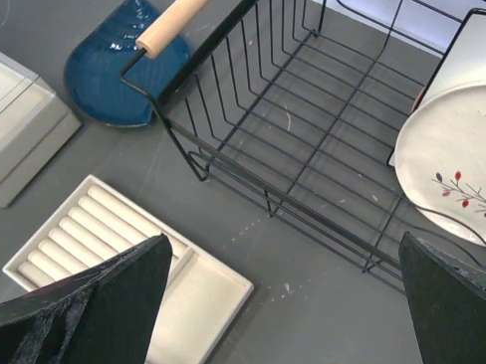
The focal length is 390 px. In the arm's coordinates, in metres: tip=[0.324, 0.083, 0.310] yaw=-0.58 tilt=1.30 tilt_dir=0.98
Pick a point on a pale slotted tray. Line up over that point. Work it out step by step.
Pale slotted tray: at (97, 224)
Going straight down, the gripper lands at: (275, 325)
Gap right in the picture ≈ -0.203 m
Gap up in the picture ≈ 0.106 m
Picture right, in the arm's axes = (cos(yaw), sin(yaw)) = (cos(-0.58), sin(-0.58)) = (0.836, -0.548)
Picture up, in the arm's axes = (-sin(yaw), cos(yaw)) = (0.548, 0.836)
Move = gap right * picture right + gap up * picture up = -0.203 * (0.836, -0.548) + 0.106 * (0.548, 0.836) = (-0.112, 0.200) m
New position = tip + move = (0.324, 0.083) + (-0.112, 0.200) = (0.212, 0.283) m
Length of the move = sqrt((-0.112)^2 + 0.200^2) = 0.229 m
Already lined up (within 0.02 m)? 0.229 >= 0.02, so no
